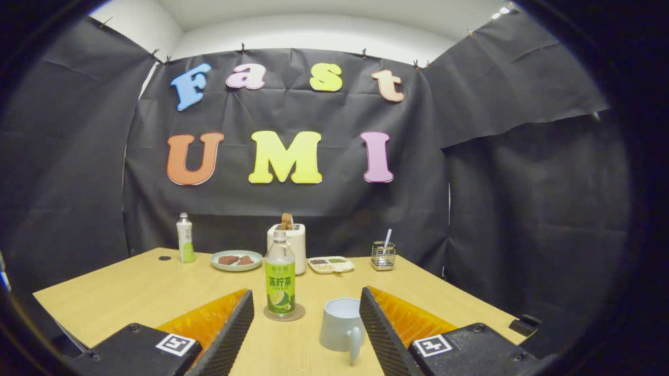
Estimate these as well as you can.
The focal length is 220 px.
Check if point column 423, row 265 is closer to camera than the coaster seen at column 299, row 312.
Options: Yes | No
No

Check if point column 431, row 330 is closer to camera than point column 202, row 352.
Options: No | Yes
No

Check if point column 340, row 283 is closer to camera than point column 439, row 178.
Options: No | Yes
Yes

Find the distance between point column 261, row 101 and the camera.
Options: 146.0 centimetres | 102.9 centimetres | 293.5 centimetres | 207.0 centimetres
102.9 centimetres

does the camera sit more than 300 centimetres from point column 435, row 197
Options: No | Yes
No

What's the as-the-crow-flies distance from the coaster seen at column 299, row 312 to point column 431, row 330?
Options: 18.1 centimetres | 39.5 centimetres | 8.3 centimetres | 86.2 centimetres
39.5 centimetres

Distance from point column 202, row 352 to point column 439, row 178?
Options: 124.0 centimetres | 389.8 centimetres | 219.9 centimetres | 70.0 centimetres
124.0 centimetres

